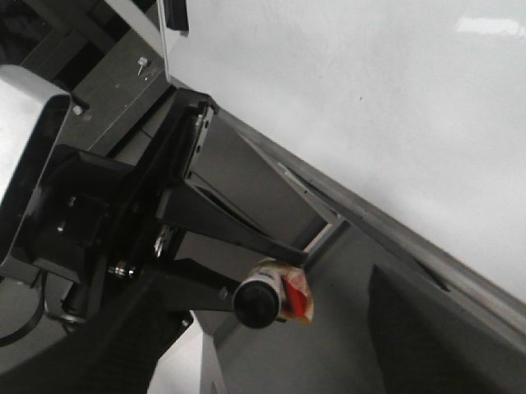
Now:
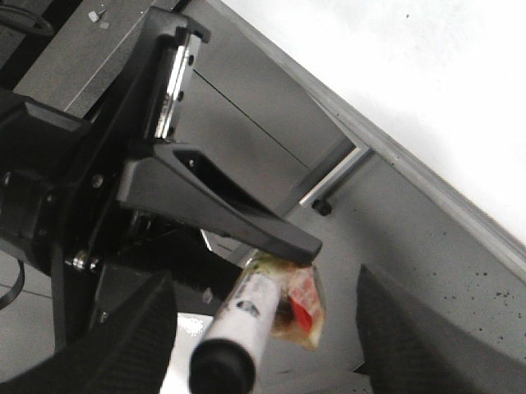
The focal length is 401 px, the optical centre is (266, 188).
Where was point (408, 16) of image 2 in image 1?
[361, 98]
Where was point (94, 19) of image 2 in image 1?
[78, 113]
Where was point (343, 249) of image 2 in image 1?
[323, 326]
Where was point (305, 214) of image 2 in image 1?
hidden
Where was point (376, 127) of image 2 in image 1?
[344, 188]
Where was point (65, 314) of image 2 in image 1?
moved
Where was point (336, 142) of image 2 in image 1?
[308, 219]
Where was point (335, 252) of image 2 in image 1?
[316, 330]
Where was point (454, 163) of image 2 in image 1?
[410, 210]
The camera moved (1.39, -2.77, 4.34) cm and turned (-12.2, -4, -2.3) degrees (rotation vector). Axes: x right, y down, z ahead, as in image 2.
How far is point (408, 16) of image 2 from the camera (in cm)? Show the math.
Match in image 1: (361, 98)
Lens distortion: small
With the camera's turn undone = (361, 98) rotated by (12.2, 4, 2.3) degrees = (405, 4)
Parallax in y = 4 − 16 = -12 px
Pixels from centre = 4 − 188 = -184 px
Depth = (focal length × move down − pixels from centre × move ahead) ÷ parallax = (401 × (-2.77) − (-184) × 4.34) ÷ (-12) = (-1110.77 − (-798.56)) ÷ (-12) = -312.21 ÷ (-12) = 26.0 cm
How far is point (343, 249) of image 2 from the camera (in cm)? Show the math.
Match in image 1: (323, 326)
Lens distortion: small
With the camera's turn undone = (323, 326) rotated by (12.2, 4, 2.3) degrees = (345, 239)
Parallax in y = 239 − 249 = -10 px
Pixels from centre = 239 − 188 = 51 px
Depth = (focal length × move down − pixels from centre × move ahead) ÷ parallax = (401 × (-2.77) − 51 × 4.34) ÷ (-10) = (-1110.77 − 221.34) ÷ (-10) = -1332.11 ÷ (-10) = 133.2 cm
